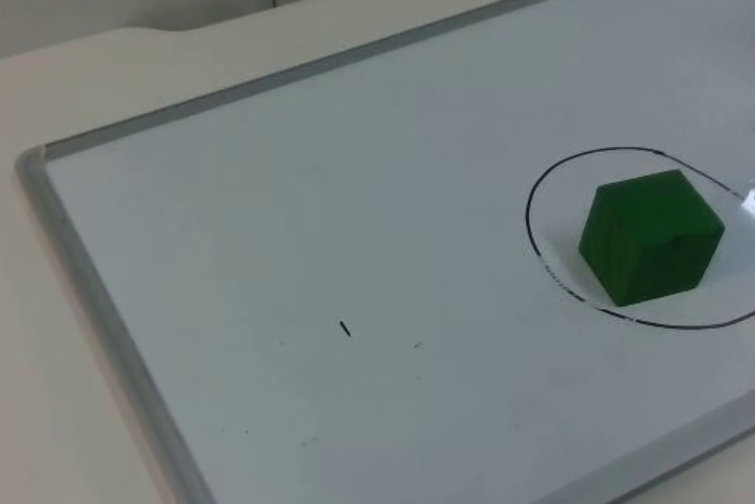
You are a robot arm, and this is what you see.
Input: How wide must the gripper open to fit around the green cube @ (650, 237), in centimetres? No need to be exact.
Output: 8 centimetres
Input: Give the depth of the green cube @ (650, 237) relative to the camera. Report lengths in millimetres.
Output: 482 millimetres
